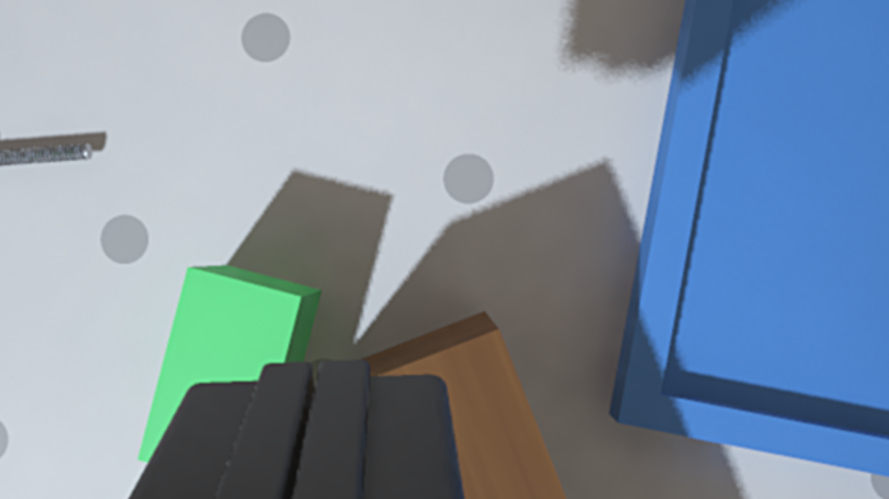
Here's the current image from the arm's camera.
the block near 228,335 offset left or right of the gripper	left: 2.4 cm
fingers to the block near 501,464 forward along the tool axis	4.2 cm
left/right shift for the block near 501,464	right: 2.8 cm
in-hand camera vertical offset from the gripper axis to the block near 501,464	down: 2.8 cm
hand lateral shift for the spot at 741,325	right: 8.7 cm
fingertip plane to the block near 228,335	6.6 cm
